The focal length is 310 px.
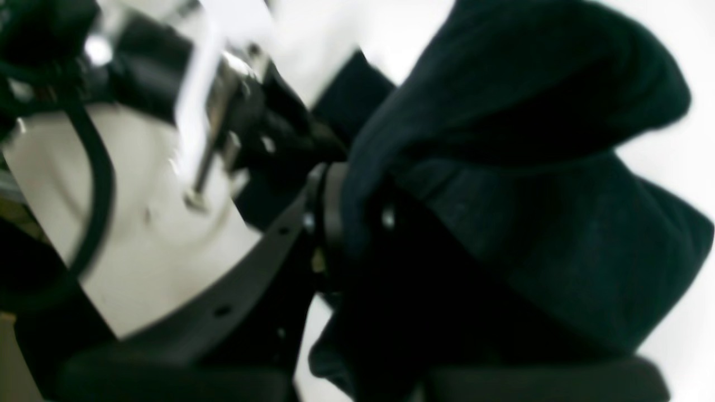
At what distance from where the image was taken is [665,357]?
7.59 inches

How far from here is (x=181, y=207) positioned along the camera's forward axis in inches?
12.41

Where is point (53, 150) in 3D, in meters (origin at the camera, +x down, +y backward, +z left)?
(-0.065, -0.384, 0.387)

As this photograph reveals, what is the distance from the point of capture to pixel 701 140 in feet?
0.719

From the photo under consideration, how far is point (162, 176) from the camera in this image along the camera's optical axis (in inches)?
13.03

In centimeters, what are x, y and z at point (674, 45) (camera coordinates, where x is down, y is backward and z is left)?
(-12.5, -24.0, -25.3)

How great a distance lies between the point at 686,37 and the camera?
239mm

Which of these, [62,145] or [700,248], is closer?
[700,248]

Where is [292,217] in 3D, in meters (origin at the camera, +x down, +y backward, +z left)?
(0.005, -0.091, 0.019)

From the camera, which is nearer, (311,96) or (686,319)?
(686,319)

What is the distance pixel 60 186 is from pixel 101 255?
120mm

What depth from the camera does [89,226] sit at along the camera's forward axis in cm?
33.8

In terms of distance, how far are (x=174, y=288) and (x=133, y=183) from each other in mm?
133

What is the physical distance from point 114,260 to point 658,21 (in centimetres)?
55.1

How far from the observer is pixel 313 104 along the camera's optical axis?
0.277 m

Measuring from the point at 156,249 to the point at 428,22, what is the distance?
1.164 ft

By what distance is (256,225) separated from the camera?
28.2 centimetres

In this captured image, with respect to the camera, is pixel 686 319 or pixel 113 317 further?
pixel 113 317

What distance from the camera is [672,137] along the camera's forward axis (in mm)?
224

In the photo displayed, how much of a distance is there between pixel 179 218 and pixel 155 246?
3.8cm

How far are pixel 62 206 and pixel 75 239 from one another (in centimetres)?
5.1
